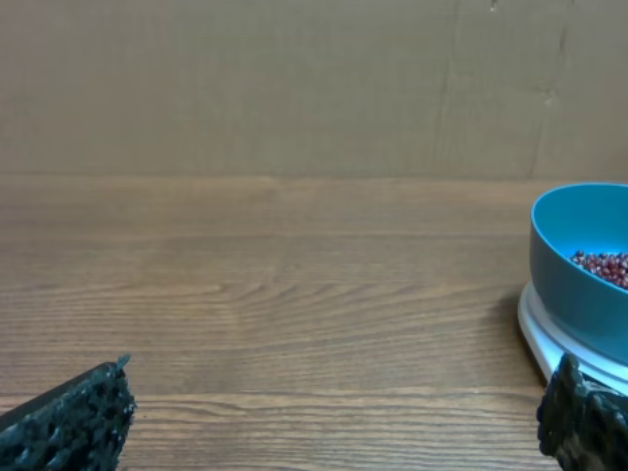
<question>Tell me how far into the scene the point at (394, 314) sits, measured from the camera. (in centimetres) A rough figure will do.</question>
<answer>36 centimetres</answer>
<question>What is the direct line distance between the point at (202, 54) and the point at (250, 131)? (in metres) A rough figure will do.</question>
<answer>0.11 metres</answer>
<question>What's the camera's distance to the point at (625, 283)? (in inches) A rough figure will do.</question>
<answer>12 inches</answer>
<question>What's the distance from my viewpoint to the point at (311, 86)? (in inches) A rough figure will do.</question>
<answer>22 inches</answer>
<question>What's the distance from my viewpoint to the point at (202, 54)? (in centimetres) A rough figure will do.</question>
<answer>54 centimetres</answer>
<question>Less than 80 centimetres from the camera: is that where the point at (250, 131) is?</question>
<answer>Yes</answer>
